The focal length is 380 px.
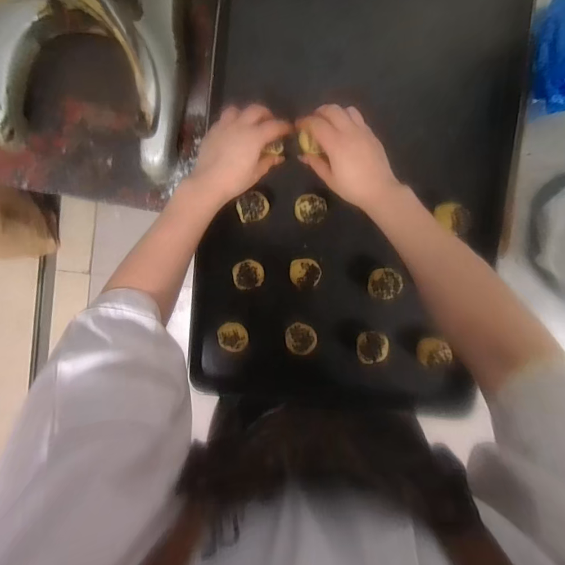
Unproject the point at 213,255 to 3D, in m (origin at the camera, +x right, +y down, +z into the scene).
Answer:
(-0.108, -0.045, 0.584)

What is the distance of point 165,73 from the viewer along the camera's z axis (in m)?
0.682

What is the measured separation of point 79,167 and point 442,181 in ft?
2.428

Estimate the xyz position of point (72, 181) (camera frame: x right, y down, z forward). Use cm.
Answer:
(-47.3, -22.9, 81.7)

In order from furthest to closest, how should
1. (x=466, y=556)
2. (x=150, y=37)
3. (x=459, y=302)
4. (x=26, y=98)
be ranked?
(x=26, y=98) → (x=150, y=37) → (x=459, y=302) → (x=466, y=556)

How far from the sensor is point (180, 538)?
25.9 centimetres

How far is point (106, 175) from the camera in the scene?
2.693 ft

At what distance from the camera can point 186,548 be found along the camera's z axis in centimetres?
25.3

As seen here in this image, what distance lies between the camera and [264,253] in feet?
2.002

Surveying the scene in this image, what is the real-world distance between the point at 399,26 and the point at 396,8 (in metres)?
0.021

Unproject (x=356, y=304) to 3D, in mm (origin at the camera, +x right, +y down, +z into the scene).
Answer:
(112, 31, 603)

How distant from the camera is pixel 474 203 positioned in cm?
51.7

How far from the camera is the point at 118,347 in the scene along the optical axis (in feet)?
1.039

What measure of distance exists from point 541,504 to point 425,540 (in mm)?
75

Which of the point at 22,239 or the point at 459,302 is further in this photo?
the point at 22,239

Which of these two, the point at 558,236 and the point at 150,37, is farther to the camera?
the point at 150,37

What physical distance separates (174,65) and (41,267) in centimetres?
95.0

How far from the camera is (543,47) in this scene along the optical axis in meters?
0.442

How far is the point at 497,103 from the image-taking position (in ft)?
1.584

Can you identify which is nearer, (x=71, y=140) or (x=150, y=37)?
(x=150, y=37)

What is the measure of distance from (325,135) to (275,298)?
271 mm

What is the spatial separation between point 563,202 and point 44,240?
1310mm

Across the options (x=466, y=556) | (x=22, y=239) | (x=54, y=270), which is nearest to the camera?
(x=466, y=556)
